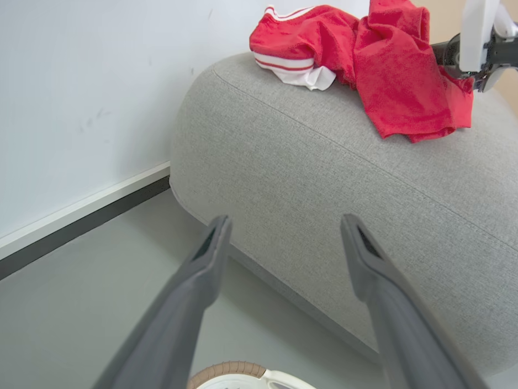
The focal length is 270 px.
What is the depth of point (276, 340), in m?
0.442
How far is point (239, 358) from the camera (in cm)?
40.6
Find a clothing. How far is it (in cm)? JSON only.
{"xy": [316, 45], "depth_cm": 31.3}
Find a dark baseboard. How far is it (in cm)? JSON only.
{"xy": [34, 252], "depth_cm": 41.0}
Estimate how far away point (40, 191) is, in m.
0.375
